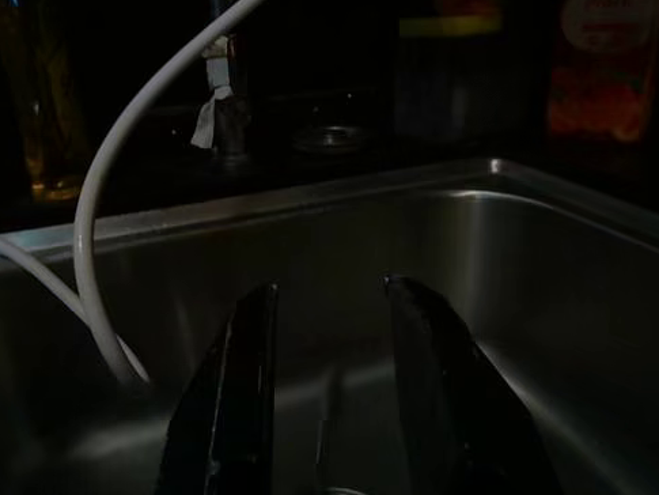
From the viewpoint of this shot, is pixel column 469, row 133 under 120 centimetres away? yep
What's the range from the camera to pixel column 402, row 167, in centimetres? About 53.6 centimetres.
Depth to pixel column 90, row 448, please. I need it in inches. Estimated at 18.0 inches.
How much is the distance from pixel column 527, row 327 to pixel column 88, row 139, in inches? ~16.8 inches
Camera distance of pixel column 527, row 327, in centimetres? Around 51.5 centimetres.
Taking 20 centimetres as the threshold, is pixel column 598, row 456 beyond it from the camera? yep
